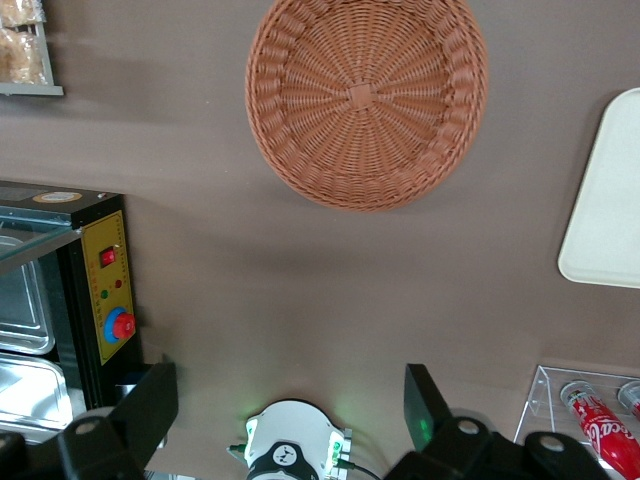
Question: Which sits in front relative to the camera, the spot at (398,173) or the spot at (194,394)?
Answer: the spot at (398,173)

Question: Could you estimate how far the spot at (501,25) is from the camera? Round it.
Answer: 47 centimeters

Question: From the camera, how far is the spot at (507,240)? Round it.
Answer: 57 centimeters

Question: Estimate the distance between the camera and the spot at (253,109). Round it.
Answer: 49 centimeters

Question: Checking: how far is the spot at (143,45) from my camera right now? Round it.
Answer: 54 centimeters

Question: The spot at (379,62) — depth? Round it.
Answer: 50 centimeters

